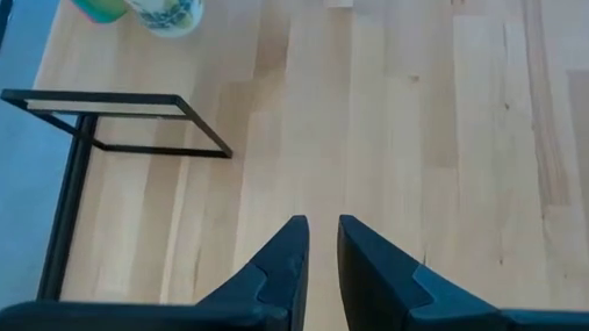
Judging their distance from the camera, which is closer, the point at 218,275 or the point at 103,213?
the point at 218,275

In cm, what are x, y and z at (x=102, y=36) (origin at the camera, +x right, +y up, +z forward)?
(-22.2, 14.9, 42.9)

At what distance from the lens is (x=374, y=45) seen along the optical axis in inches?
21.38

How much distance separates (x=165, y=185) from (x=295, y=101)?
220 millimetres

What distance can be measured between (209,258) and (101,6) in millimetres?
328

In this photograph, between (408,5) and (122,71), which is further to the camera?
(408,5)

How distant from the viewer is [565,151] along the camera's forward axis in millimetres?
471

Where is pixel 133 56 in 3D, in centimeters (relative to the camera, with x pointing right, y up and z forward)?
(-18.1, 12.2, 41.6)

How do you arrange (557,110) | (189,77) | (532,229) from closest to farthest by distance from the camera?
(189,77) → (532,229) → (557,110)

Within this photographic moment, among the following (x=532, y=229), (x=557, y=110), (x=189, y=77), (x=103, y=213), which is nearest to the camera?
(x=189, y=77)

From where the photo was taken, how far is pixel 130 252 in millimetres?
511

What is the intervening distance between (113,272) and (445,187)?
0.456m

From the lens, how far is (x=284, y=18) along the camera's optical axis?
57.6 centimetres

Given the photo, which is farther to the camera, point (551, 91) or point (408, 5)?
point (408, 5)

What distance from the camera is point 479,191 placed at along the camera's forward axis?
0.473 m

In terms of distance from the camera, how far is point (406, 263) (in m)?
0.075

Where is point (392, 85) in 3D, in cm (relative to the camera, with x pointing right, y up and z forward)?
(13.5, 11.1, 52.4)

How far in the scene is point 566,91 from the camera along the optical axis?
0.491 meters

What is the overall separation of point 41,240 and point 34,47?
920 mm

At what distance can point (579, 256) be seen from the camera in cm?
44.0

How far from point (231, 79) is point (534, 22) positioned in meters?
0.433

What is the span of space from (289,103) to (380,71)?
135 mm

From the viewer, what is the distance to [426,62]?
0.526 m
